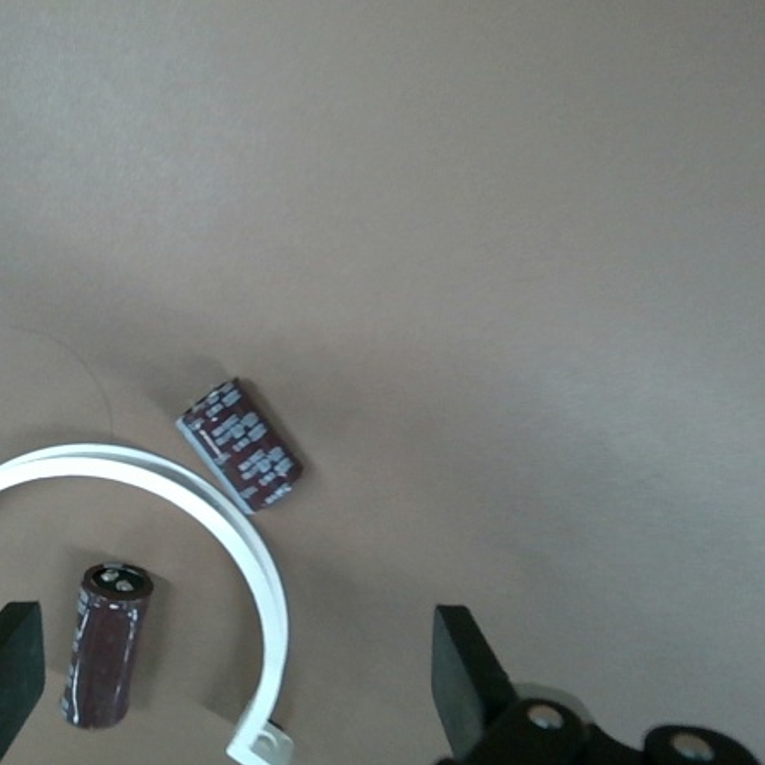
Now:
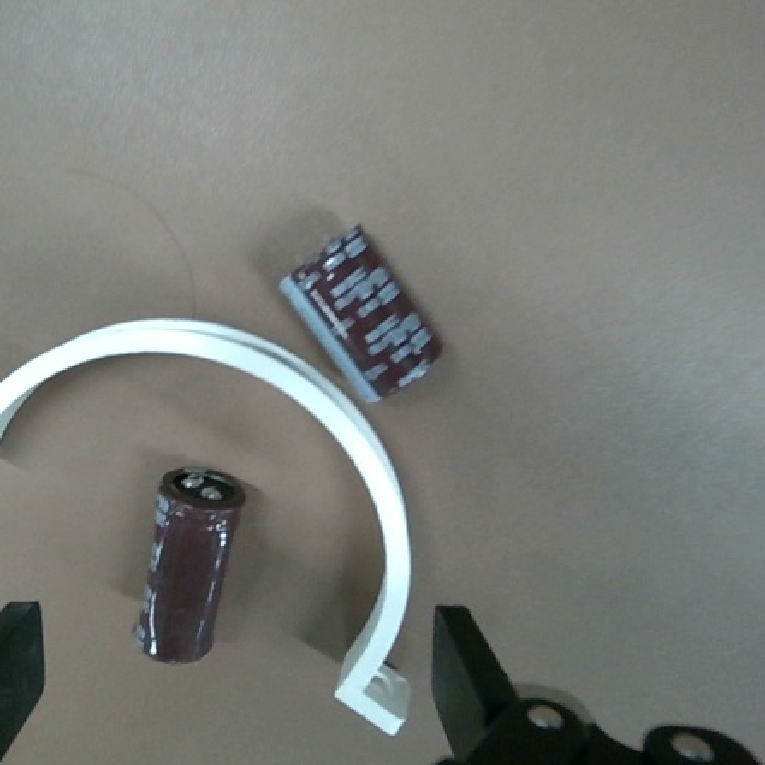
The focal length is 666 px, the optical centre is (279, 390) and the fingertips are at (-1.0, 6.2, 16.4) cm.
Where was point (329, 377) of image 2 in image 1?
[219, 491]
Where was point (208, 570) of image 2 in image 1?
[121, 650]
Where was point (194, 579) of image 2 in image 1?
[109, 657]
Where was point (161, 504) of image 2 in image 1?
[82, 596]
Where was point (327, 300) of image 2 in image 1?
[211, 437]
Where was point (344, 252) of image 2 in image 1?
[222, 402]
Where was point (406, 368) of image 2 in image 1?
[272, 489]
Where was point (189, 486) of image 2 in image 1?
[106, 580]
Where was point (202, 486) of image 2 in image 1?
[117, 580]
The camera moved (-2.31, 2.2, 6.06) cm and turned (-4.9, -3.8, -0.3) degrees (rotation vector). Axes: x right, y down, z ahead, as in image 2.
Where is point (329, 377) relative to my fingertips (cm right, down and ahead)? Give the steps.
Match in image 1: (219, 491)
Lens distortion: small
Corrected for the turn = (219, 491) rotated by (4.9, 3.8, 0.3) degrees = (263, 433)
Shift in x = 263 - 329 = -66 px
Pixels from centre = 263 - 279 = -16 px
Depth = (focal length * move right - pixels from centre * move ahead) / shift = (666 * (-2.31) - (-16) * 6.06) / (-66) = (-1538.46 - (-96.96)) / (-66) = -1441.5 / (-66) = 21.8 cm
Right of the camera = (x - centre x) * depth / focal length = (329 - 279) * 21.8 / 666 = 1.6 cm
Down from the camera = (y - centre y) * depth / focal length = (377 - 390) * 21.8 / 666 = -0.4 cm
From the fingertips = (right, down, depth) - fingertips = (1.6, -0.4, 21.8) - (-1.0, 6.2, 16.4) = (2.6, -6.6, 5.4) cm
Between the fingers? no
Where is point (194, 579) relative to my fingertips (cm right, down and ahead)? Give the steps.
Match in image 1: (109, 657)
Lens distortion: small
Corrected for the turn = (109, 657) rotated by (4.9, 3.8, 0.3) degrees = (158, 589)
Shift in x = 158 - 194 = -36 px
Pixels from centre = 158 - 279 = -121 px
Depth = (focal length * move right - pixels from centre * move ahead) / shift = (666 * (-2.31) - (-121) * 6.06) / (-36) = (-1538.46 - (-733.26)) / (-36) = -805.2 / (-36) = 22.4 cm
Right of the camera = (x - centre x) * depth / focal length = (194 - 279) * 22.4 / 666 = -2.9 cm
Down from the camera = (y - centre y) * depth / focal length = (579 - 390) * 22.4 / 666 = 6.4 cm
From the fingertips = (right, down, depth) - fingertips = (-2.9, 6.4, 22.4) - (-1.0, 6.2, 16.4) = (-1.9, 0.2, 6.0) cm
Between the fingers? no
